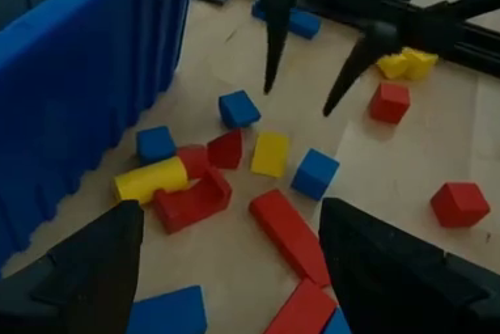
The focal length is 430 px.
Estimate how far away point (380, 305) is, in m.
0.079
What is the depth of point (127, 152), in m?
0.414
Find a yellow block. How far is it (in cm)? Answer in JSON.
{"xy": [272, 142], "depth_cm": 41.7}
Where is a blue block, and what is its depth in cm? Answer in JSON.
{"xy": [168, 318], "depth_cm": 30.2}
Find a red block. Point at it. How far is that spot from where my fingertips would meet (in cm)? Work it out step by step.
Where the fingertips would meet: at (234, 220), depth ≈ 11.0 cm
Red block: at (280, 222), depth ≈ 36.0 cm
Forward = object depth − fingertip depth = 36.0 − 11.0 = 25.0 cm
Right of the fingertips ≈ 6.2 cm
Down from the fingertips ≈ 4.5 cm
Straight-line distance = √(forward² + right² + down²) = √(25.0² + 6.2² + 4.5²) = 26.1 cm
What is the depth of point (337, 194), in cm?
40.2
